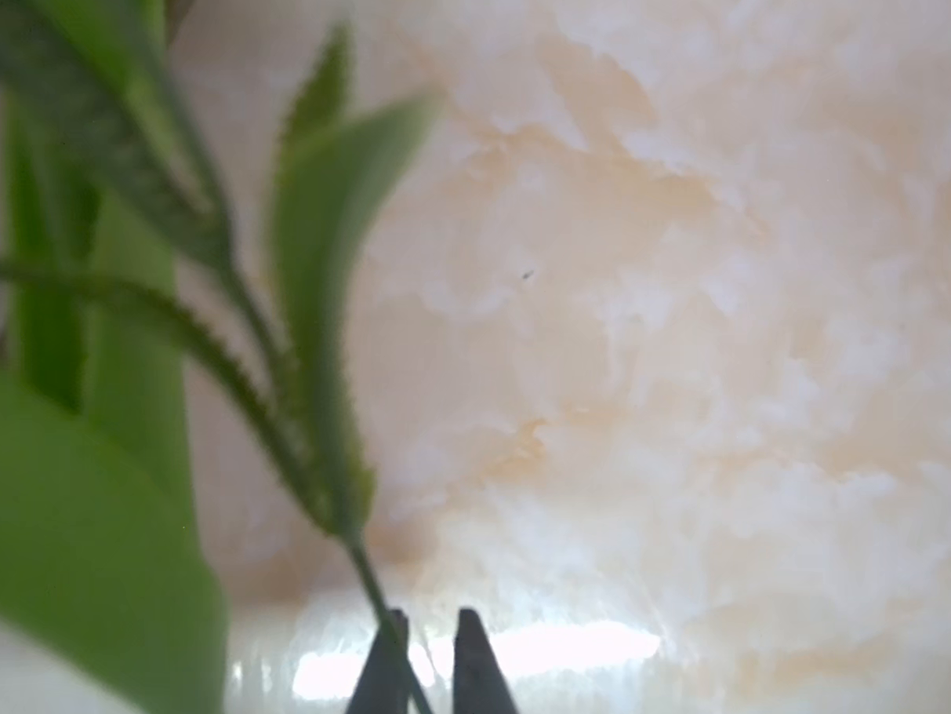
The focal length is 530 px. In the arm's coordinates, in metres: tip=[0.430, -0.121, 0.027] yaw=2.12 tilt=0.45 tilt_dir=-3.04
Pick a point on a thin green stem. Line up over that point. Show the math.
Thin green stem: at (368, 575)
Spot straight below the gripper: (405, 592)
Offset right in the image ≈ -0.008 m
Offset up in the image ≈ 0.005 m
Image right, in the arm's axes = (cos(yaw), sin(yaw)) = (cos(2.12), sin(2.12)) = (-0.522, 0.853)
Image up, in the arm's axes = (-sin(yaw), cos(yaw)) = (-0.853, -0.522)
Move = offset right × image right + offset up × image up = -0.008 × (-0.522, 0.853) + 0.005 × (-0.853, -0.522) = (0.000, -0.009) m
Target = tip + move = (0.430, -0.121) + (0.000, -0.009) = (0.430, -0.130) m
Distance to move = √(0.000² + (-0.009)²) = 0.009 m
Lined up before the move (within 0.02 m)? 0.009 < 0.02, so yes
